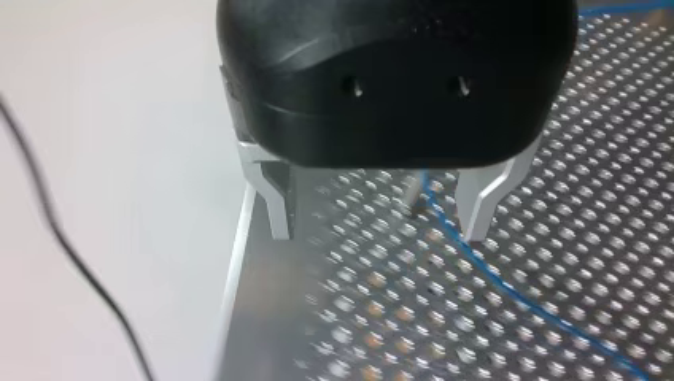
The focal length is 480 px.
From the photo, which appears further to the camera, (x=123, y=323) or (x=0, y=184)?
(x=0, y=184)

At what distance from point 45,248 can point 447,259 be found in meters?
0.26

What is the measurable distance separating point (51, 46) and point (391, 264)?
30.4 cm

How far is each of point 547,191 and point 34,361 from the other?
1.198ft

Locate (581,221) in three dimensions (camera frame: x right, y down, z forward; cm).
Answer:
(18.1, 1.2, 36.9)

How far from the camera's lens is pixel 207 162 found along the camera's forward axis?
13.60 inches

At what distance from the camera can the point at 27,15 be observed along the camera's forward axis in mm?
379

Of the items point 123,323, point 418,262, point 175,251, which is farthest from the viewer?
point 418,262

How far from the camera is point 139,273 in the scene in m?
0.31

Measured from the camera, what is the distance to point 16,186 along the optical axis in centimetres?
32.0

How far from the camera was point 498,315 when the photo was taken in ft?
1.07

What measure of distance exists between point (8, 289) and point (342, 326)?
20.4 centimetres

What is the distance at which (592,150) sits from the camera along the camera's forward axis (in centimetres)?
40.1

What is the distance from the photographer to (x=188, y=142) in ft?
1.15

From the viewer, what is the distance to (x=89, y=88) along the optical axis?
1.176 ft

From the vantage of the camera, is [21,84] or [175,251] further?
[21,84]

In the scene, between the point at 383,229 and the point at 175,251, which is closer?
the point at 175,251

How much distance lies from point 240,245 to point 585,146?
290 mm

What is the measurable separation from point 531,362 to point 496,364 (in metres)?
0.02

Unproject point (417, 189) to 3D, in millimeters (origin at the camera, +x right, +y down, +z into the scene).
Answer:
(51, -11, 332)

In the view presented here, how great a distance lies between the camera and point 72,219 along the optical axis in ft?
1.03

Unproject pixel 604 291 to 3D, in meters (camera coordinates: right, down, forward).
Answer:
(0.188, 0.061, 0.347)

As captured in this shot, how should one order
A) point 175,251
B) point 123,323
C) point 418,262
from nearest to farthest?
point 123,323 < point 175,251 < point 418,262
